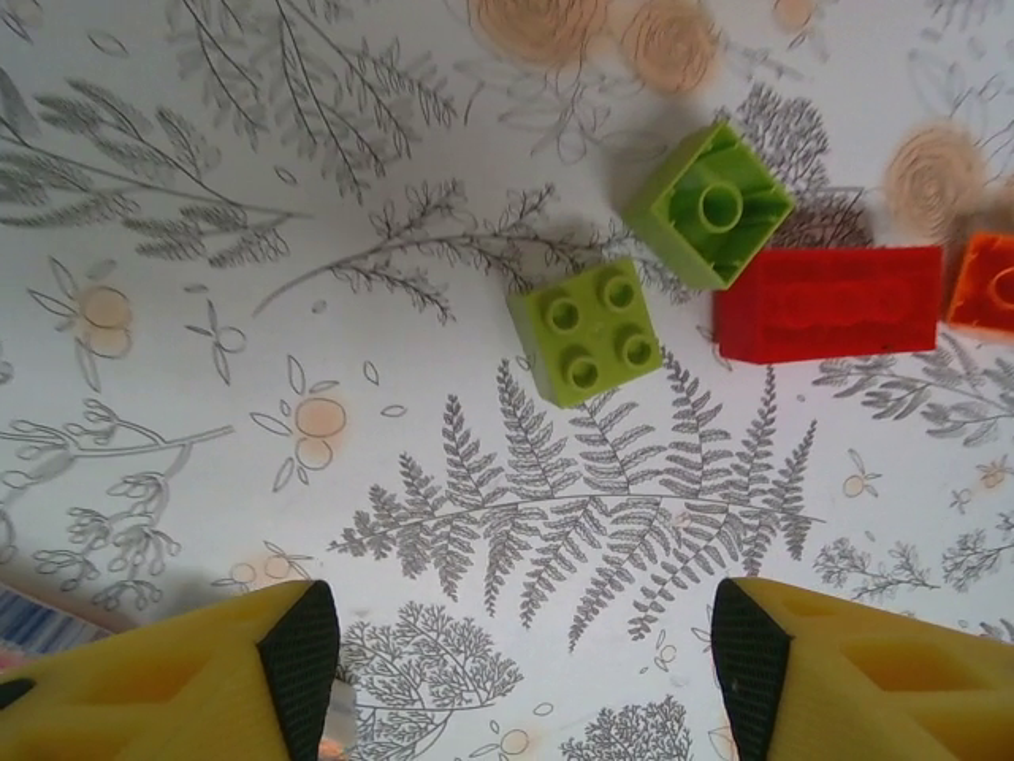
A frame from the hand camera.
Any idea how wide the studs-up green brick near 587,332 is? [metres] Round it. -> about 0.03 metres
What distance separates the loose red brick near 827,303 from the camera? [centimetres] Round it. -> about 18 centimetres
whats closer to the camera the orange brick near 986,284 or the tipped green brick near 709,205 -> the tipped green brick
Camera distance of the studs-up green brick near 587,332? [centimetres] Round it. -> about 16 centimetres
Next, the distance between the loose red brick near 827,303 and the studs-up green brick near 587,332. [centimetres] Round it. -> about 7 centimetres
